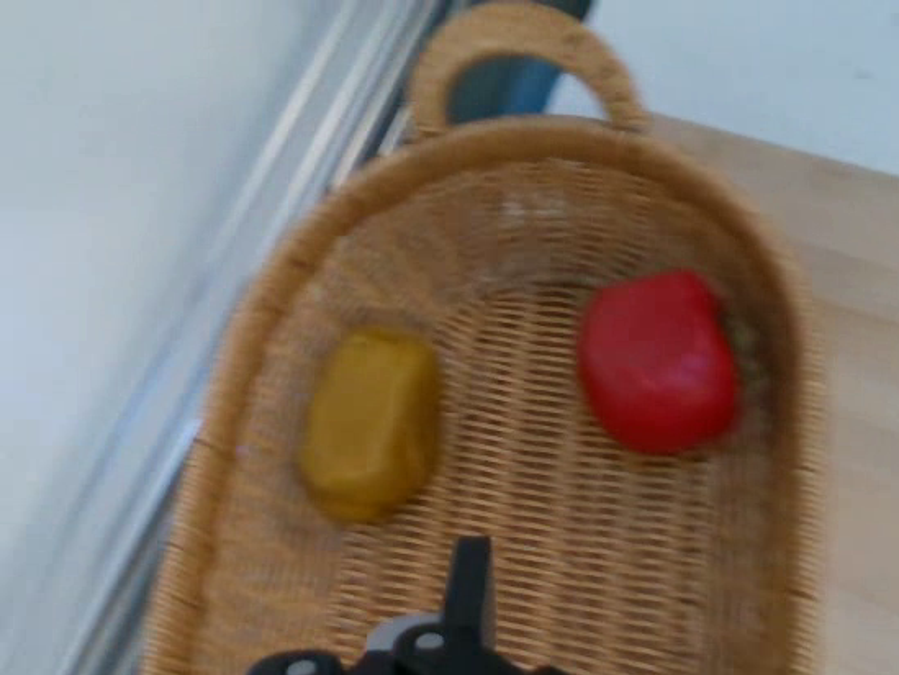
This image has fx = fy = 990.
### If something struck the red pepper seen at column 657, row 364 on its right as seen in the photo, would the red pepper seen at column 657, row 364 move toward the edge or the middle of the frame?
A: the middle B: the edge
A

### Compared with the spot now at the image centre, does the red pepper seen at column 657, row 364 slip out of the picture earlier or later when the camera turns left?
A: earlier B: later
A

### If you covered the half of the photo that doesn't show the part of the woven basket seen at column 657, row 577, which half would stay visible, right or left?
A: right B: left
A

